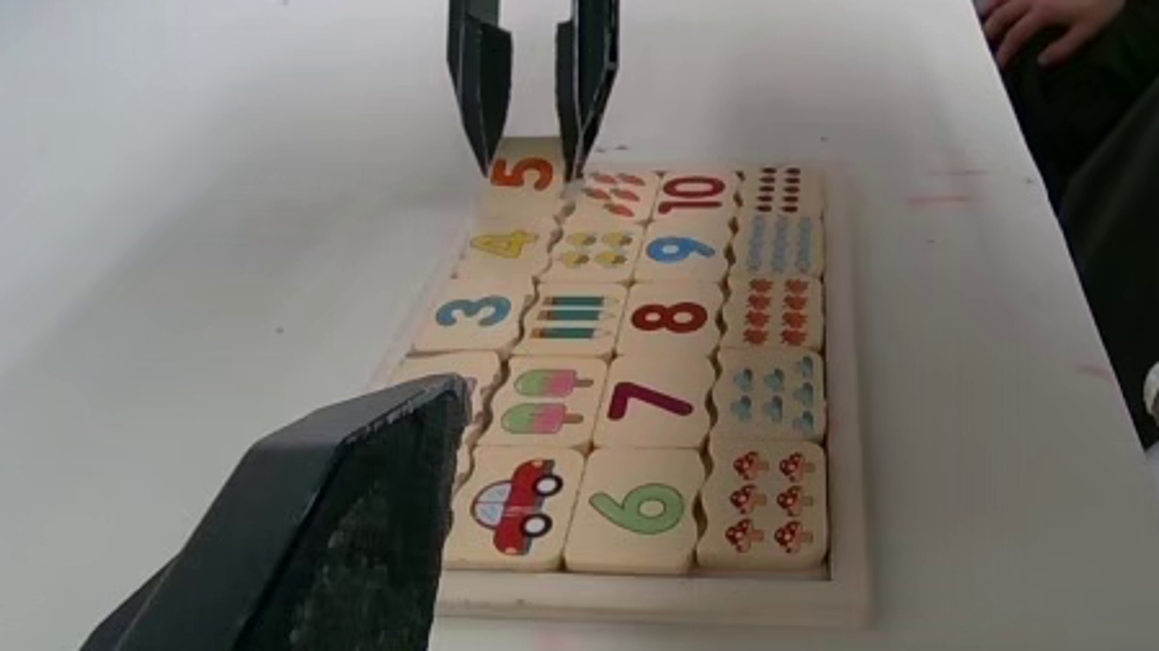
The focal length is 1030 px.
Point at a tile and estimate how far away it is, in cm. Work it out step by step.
Pixel: (633, 512)
Endpoints: (576, 511), (695, 511)
Apparent size = 695 - 576 = 119 px
Real size ≈ 2.6 cm
Depth = focal length × real size / apparent size = 1030 × 2.6 / 119 = 22.5 cm
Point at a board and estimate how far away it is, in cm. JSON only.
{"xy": [685, 414], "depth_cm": 25.4}
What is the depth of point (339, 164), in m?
0.383
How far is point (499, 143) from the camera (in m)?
0.380
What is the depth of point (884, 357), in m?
0.278
